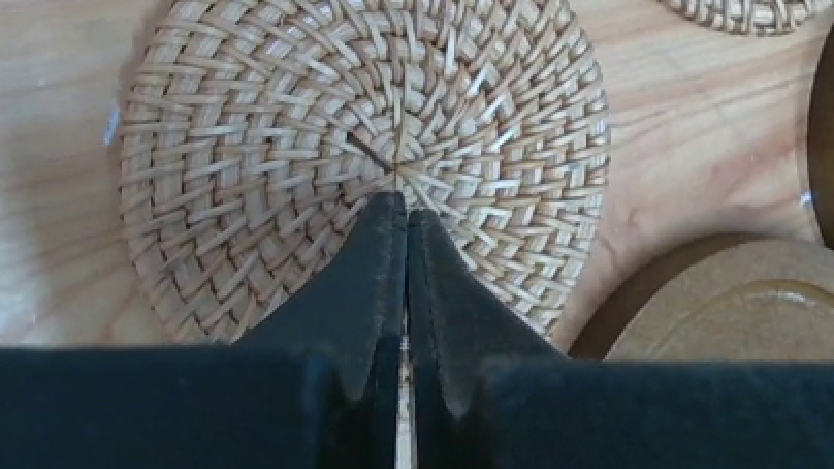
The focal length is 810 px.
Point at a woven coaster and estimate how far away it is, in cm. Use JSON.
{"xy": [366, 48], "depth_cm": 14.9}
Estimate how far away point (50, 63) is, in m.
0.14
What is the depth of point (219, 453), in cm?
3.2
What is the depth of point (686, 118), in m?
0.18
